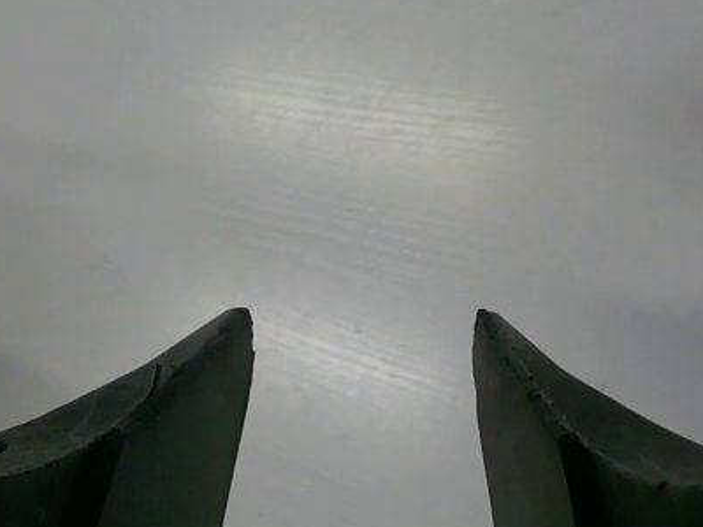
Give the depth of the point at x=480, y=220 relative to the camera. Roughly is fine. Around 0.30 metres.
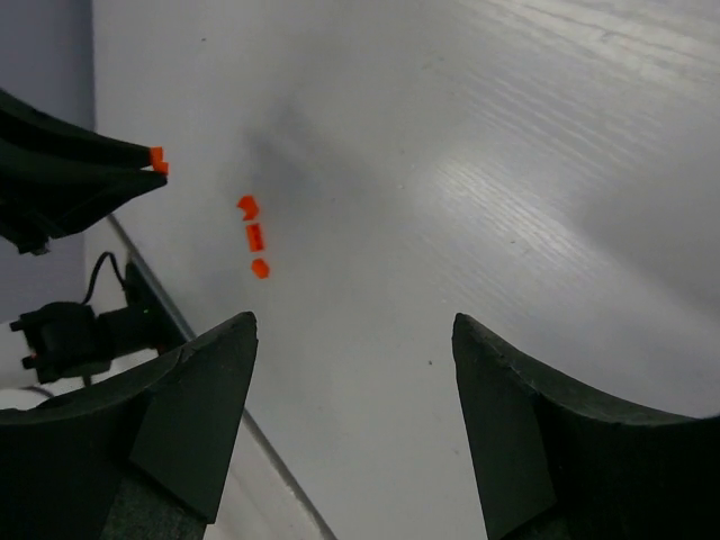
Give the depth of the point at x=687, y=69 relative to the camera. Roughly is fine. Around 0.16 metres.
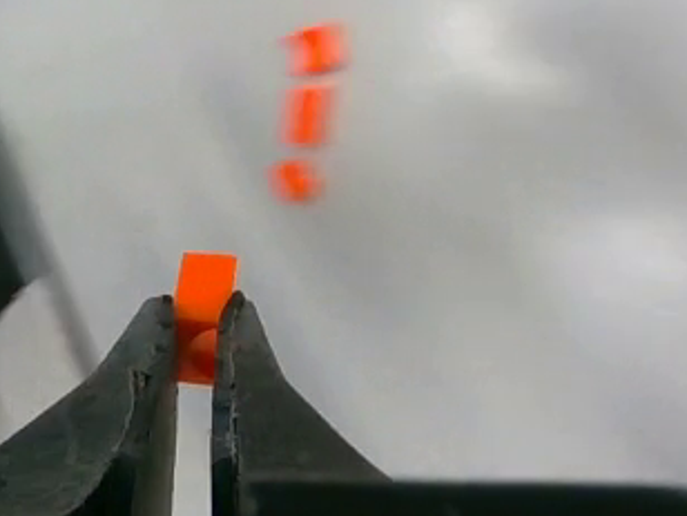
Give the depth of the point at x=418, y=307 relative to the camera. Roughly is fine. Around 0.33 metres.
